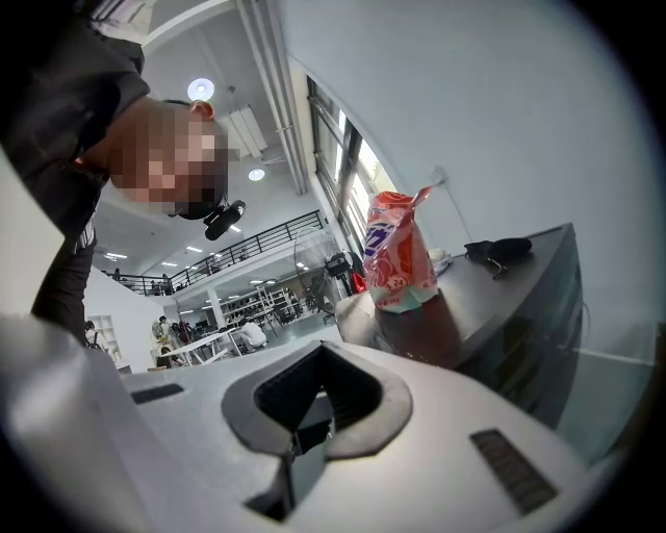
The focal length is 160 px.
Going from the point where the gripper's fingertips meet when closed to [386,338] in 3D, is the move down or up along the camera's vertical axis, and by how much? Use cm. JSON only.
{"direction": "down", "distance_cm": 3.7}

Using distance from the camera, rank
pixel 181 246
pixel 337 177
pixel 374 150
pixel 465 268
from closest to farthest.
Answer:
pixel 465 268 < pixel 374 150 < pixel 337 177 < pixel 181 246

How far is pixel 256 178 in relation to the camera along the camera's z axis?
4.478 meters

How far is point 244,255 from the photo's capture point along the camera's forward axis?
18.985ft

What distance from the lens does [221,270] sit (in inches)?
219.55

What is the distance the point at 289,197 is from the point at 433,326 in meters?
6.406

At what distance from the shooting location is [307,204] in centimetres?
586.7

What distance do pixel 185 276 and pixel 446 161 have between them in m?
8.646

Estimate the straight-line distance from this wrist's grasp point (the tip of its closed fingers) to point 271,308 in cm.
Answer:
597.3

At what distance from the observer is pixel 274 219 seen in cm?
574.6

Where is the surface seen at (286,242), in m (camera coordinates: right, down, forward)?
(-1.483, -0.892, 5.811)

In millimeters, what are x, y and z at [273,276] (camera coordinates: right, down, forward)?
(-2192, 451, 6340)

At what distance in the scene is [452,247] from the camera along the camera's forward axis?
2.545 ft

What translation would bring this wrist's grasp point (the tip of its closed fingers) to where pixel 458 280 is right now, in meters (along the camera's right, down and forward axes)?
(0.258, -0.025, 0.138)

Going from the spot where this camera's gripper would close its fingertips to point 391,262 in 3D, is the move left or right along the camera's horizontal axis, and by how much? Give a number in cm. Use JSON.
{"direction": "right", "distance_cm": 11.2}

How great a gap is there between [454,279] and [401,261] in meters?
0.149

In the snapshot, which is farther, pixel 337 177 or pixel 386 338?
pixel 337 177

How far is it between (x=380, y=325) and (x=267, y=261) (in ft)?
19.532

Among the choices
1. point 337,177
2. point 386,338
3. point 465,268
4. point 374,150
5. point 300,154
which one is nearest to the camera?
point 386,338

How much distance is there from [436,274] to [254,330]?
3.840 m

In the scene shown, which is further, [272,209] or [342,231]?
[272,209]

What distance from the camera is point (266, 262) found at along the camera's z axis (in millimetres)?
5726

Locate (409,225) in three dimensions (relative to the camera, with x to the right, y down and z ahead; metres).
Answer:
(0.122, -0.059, 0.209)

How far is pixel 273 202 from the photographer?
5.657 m

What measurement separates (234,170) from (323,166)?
3007mm

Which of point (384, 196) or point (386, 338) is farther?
point (384, 196)

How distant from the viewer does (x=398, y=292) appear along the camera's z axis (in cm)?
23.9
